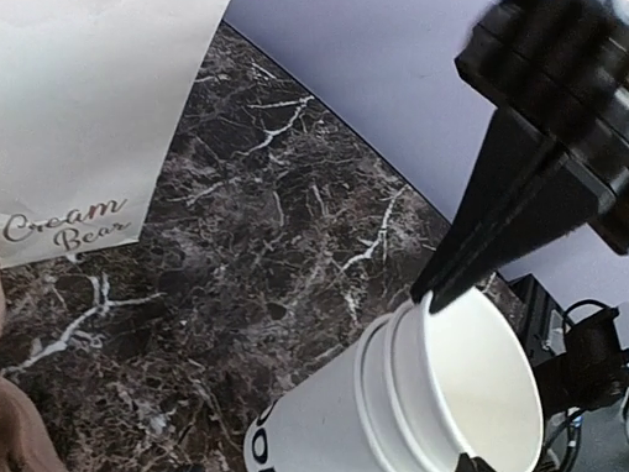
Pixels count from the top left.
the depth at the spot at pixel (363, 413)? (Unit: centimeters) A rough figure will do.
about 14 centimeters

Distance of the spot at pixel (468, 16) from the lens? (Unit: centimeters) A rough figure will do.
about 47 centimeters

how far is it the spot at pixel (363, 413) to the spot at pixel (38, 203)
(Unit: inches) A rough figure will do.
about 8 inches

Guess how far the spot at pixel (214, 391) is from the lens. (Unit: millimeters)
about 278 millimeters

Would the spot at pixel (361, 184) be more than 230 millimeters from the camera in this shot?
yep

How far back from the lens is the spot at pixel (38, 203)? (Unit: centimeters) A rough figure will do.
about 21 centimeters

